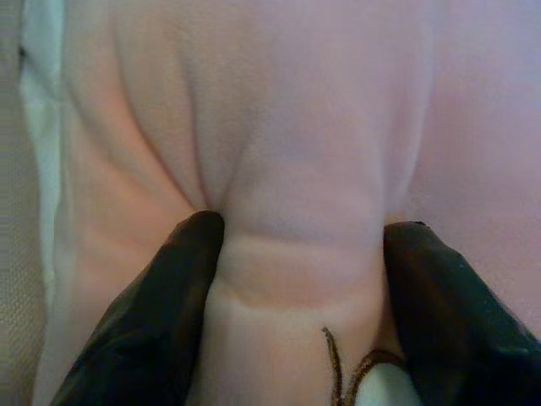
**Question:** Report the depth value at pixel [399, 256]. No need to be exact.
**Answer:** ~8 centimeters

**Question:** At which pixel can you see a pink pillow, and how far away, in cm?
**Answer:** [297, 127], 8 centimeters

**Question:** I'd like the distance from the camera to pixel [121, 269]. No need to be exact.
**Answer:** ~10 centimeters

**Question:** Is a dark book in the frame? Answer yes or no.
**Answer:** no

